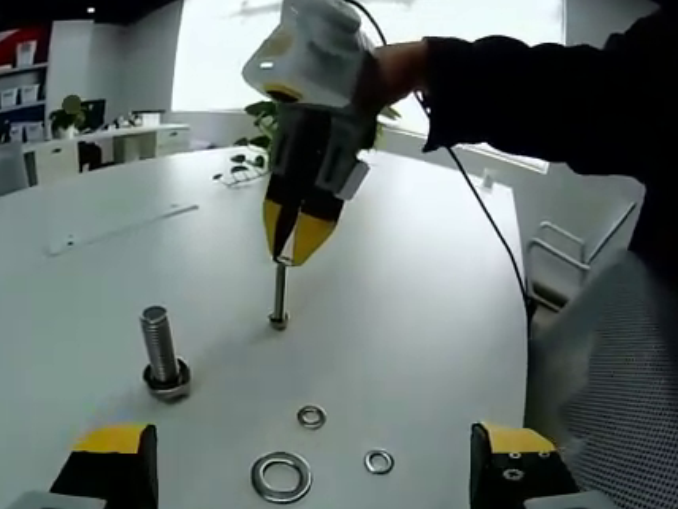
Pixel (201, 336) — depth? It's roughly 26.5 centimeters from the lens.
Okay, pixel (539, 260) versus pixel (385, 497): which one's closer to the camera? Pixel (385, 497).
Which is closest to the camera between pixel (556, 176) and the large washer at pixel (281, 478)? Going with the large washer at pixel (281, 478).
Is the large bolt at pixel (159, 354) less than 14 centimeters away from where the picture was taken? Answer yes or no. No.
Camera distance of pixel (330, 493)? I'd say 15.7 centimeters.
